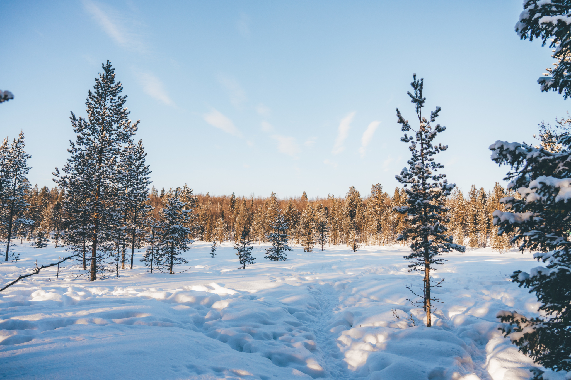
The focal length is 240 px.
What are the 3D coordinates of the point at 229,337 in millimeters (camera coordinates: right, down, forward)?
(-1769, 4662, 7527)

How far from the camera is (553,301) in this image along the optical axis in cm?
430

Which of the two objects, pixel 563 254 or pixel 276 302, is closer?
pixel 563 254

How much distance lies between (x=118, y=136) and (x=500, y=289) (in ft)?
98.1

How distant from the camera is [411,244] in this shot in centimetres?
1031

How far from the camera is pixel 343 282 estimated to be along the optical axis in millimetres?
17938

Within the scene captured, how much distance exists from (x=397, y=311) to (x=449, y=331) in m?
2.36

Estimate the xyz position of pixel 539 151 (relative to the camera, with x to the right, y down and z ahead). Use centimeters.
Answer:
(461, -69, 435)

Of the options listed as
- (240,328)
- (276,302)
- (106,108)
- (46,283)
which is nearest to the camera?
(240,328)

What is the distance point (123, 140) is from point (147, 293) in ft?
42.2

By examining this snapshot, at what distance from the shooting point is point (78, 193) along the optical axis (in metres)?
16.9

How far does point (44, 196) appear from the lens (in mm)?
74688

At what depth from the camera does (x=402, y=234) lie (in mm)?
10617

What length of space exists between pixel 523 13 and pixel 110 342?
11.2 m

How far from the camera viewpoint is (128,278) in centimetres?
1698

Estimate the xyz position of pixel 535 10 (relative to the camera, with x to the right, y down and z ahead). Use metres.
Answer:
(4.68, -3.36, 4.47)

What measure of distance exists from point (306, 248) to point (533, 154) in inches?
1763

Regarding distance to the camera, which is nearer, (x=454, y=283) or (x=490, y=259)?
(x=454, y=283)

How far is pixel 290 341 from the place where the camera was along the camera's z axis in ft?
26.2

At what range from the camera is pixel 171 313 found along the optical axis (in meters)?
8.93

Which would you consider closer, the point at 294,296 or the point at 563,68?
the point at 563,68

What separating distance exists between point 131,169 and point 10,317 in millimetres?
21384

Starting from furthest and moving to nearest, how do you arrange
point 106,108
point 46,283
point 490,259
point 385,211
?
point 385,211, point 490,259, point 106,108, point 46,283
